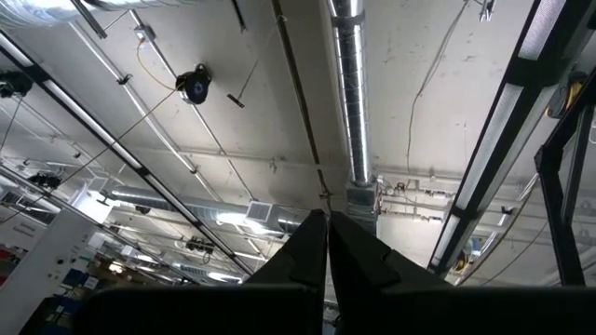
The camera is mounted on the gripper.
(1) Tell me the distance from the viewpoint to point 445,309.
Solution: 0.037 m
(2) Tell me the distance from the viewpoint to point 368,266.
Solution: 0.067 m
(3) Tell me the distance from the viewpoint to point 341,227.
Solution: 0.090 m
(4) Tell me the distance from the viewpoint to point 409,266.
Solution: 0.065 m
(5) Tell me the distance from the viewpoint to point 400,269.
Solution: 0.065 m
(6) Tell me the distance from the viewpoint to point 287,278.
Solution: 0.062 m
